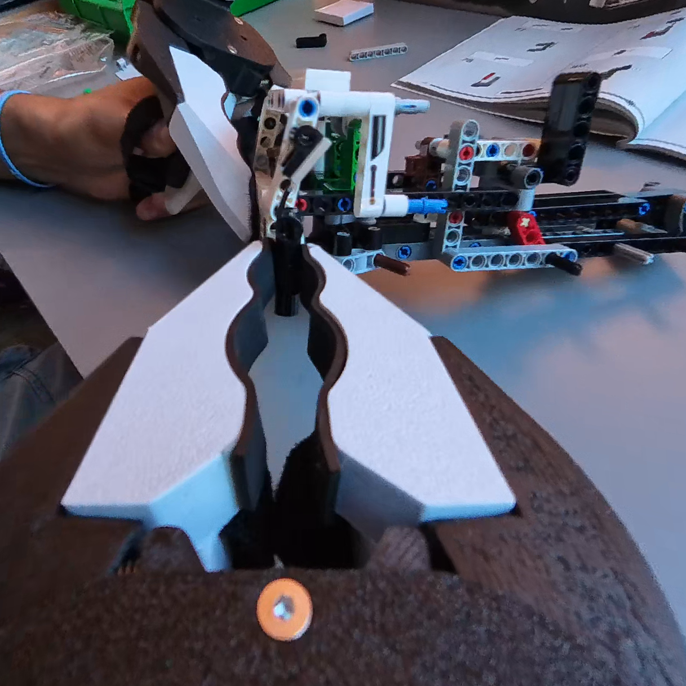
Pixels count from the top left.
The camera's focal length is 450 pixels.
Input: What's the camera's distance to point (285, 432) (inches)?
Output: Point (285, 432) sits about 7.6 in away.
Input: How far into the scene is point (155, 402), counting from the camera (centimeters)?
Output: Approximately 7.8 cm.
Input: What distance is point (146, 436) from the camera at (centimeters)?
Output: 7.2 cm.
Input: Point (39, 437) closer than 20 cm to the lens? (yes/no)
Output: Yes.
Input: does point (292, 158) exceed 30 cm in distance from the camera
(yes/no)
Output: No.
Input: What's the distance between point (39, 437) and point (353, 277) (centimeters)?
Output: Around 7.5 cm, point to point.
